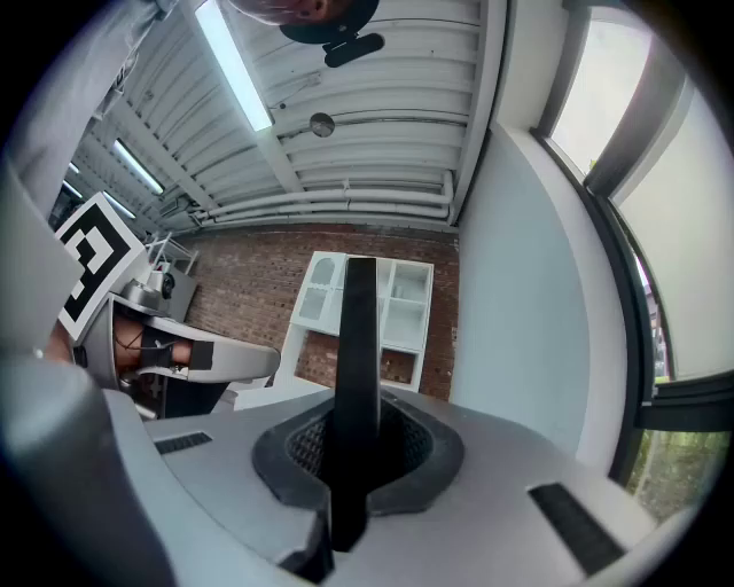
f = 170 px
3D dist the shelf at 396,303 to the point at 369,204: 1.03 metres
the point at 304,344 observed depth: 1.49 metres
viewer distance to the shelf at 396,303: 1.25 metres
camera-to-point at 407,218 distance: 1.62 metres
measured depth of the point at 398,257: 1.66 metres
the point at 358,236/the point at 400,143 closer to camera: The point at 400,143
nearer the camera, the point at 369,204 or the point at 233,225: The point at 369,204
